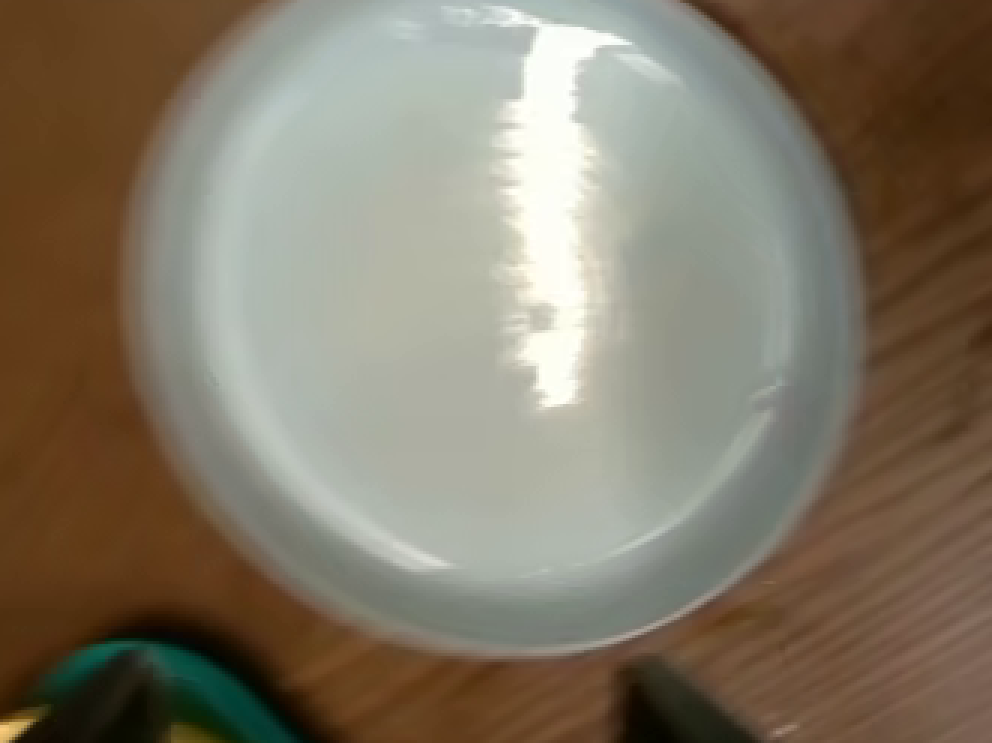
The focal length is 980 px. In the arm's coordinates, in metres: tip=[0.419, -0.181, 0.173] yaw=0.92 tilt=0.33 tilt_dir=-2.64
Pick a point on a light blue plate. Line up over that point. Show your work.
Light blue plate: pixel (490, 289)
Spot straight below the gripper: (591, 295)
Gap right in the picture ≈ -0.027 m
Gap up in the picture ≈ -0.001 m
Picture right, in the arm's axes = (cos(yaw), sin(yaw)) = (cos(0.92), sin(0.92)) = (0.606, 0.796)
Picture up, in the arm's axes = (-sin(yaw), cos(yaw)) = (-0.796, 0.606)
Move = gap right * picture right + gap up * picture up = -0.027 * (0.606, 0.796) + (-0.001) * (-0.796, 0.606) = (-0.016, -0.022) m
New position = tip + move = (0.419, -0.181) + (-0.016, -0.022) = (0.403, -0.203) m
Length of the move = sqrt((-0.016)^2 + (-0.022)^2) = 0.027 m
Lined up before moving (within 0.02 m)? 0.027 >= 0.02, so no
